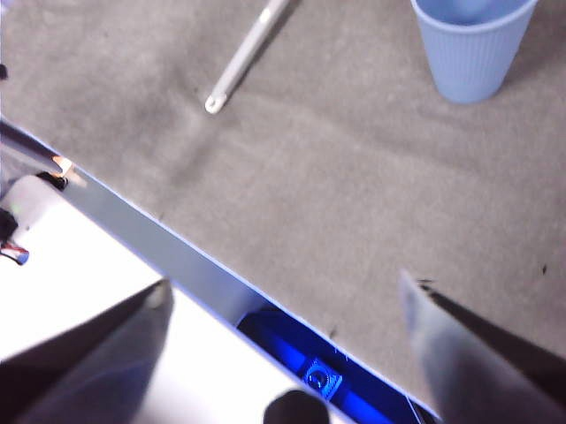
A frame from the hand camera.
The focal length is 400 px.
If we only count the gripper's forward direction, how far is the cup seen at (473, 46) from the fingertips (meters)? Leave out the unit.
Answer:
0.158
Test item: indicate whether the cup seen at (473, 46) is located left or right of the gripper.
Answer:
right
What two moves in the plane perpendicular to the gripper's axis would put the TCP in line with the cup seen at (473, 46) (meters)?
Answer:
0.116 right / 0.078 up
